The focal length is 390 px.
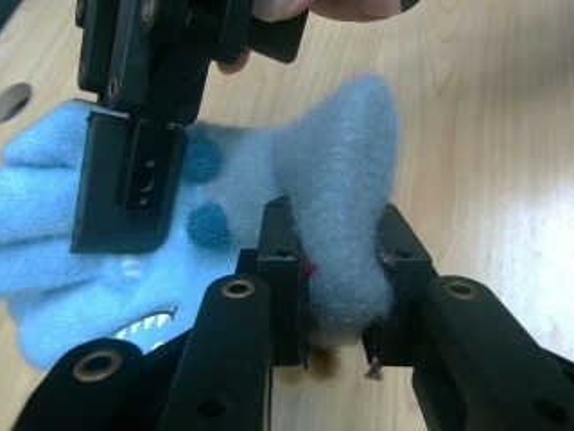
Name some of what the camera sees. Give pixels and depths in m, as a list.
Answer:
- blue plush toy (26, 243): 0.110 m

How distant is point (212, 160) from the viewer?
0.13m

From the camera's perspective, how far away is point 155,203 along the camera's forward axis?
11.0 cm

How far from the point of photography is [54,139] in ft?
0.34

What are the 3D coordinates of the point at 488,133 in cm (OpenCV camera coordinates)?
(11.9, -4.8, 22.8)

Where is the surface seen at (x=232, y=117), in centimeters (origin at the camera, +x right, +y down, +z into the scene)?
(-4.0, -7.2, 28.8)

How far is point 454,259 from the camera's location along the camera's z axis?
0.661ft

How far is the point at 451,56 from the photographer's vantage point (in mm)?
260

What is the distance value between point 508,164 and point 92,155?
211mm

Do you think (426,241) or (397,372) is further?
(426,241)

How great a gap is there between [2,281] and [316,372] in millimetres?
142

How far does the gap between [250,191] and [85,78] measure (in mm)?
62

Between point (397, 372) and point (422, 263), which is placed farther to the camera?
point (397, 372)

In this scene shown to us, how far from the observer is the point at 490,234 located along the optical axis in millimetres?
202

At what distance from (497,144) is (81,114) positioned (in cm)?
21.3

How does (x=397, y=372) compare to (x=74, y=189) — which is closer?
(x=74, y=189)

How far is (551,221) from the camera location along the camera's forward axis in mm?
197

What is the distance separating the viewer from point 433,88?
25.2 cm
